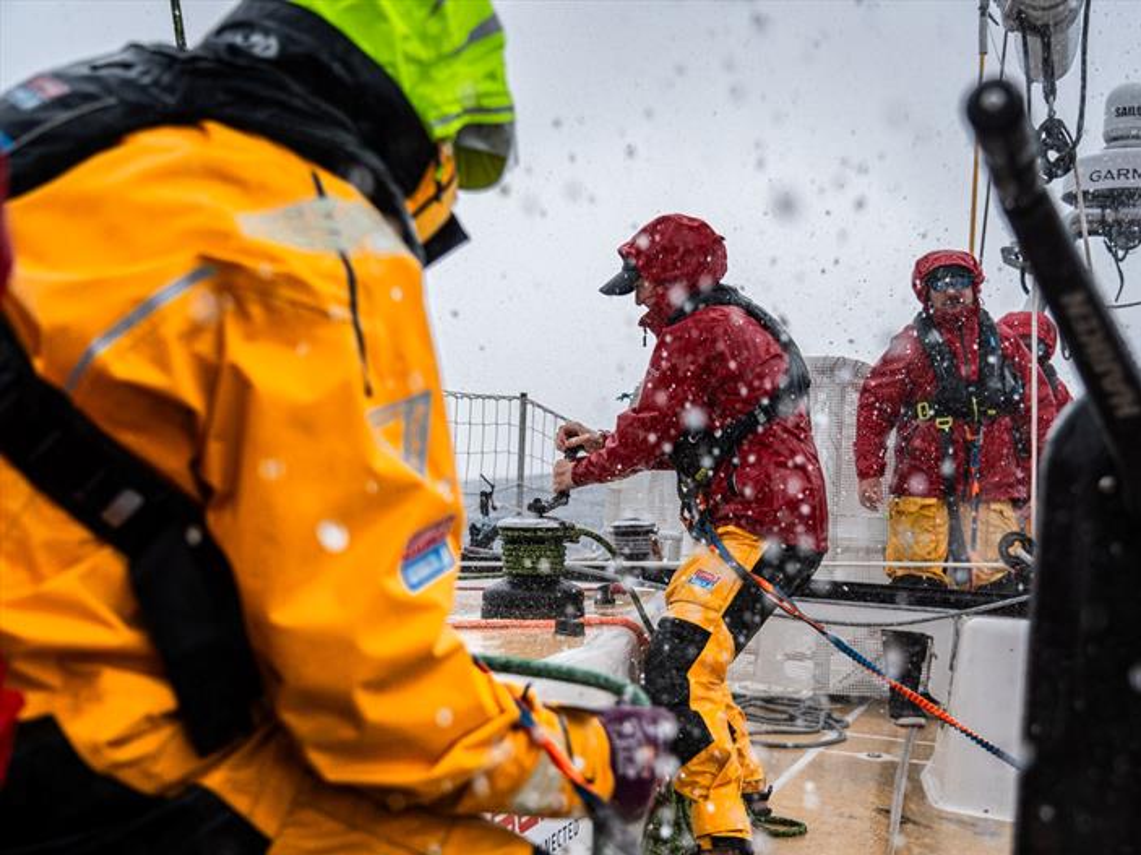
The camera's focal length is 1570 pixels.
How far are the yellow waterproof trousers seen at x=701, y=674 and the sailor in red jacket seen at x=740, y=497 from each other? 1.7 feet
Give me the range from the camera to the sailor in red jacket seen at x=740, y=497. 14.0 feet
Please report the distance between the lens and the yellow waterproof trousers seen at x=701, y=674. 13.3 feet
